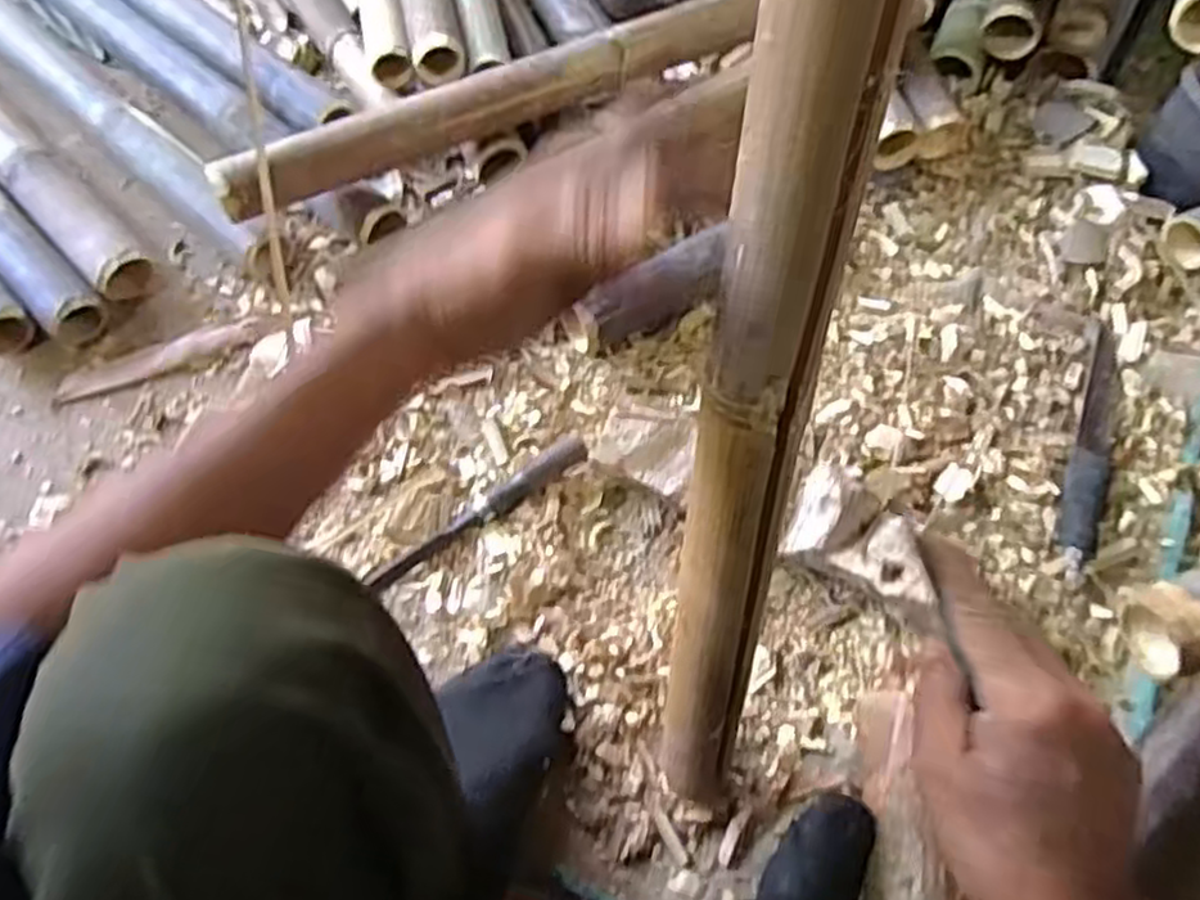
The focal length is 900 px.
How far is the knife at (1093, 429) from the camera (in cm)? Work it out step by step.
Edge pixels: (1117, 335), (1069, 559)
Real size across the line of sight ≈ 20.3 cm
Size in pixels = sqrt((1117 - 1069)^2 + (559 - 335)^2) = 229 px
Depth = focal length * real size / size in pixels = 900 * 20.3 / 229 = 79.8 cm
